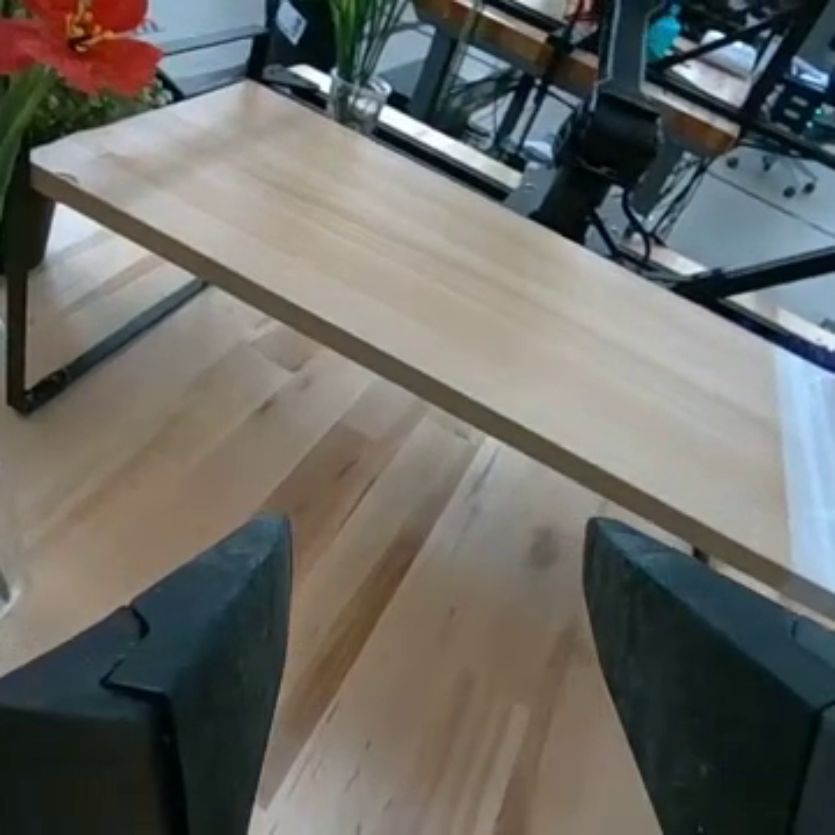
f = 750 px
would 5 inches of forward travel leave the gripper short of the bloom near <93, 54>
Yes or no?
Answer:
No
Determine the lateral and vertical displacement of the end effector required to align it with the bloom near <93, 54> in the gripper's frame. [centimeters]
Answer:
7.3 centimeters left, 7.6 centimeters up
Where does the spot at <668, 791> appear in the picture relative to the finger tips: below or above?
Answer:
Below
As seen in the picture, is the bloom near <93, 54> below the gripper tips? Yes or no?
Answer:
No
